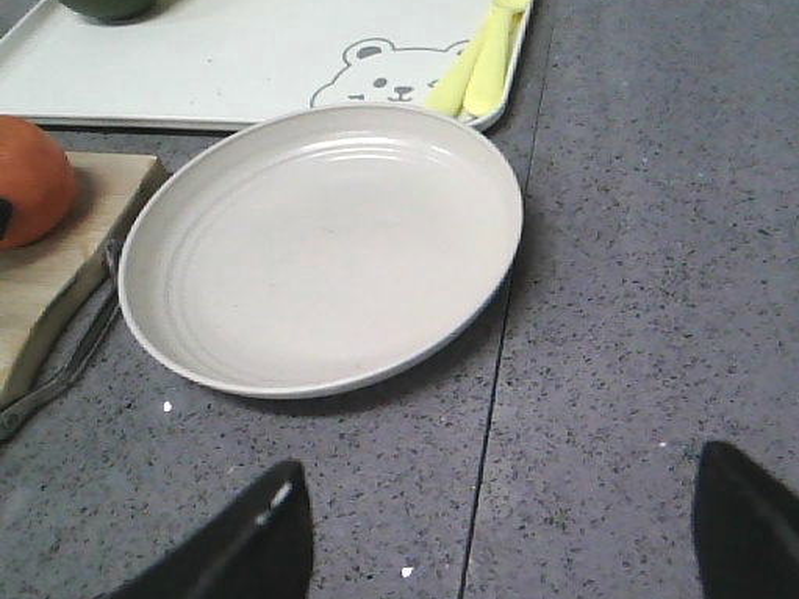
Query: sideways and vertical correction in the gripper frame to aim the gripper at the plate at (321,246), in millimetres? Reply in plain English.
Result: It's 97 mm to the left and 46 mm down.
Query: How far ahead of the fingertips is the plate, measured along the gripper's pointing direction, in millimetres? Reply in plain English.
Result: That'd be 293 mm.
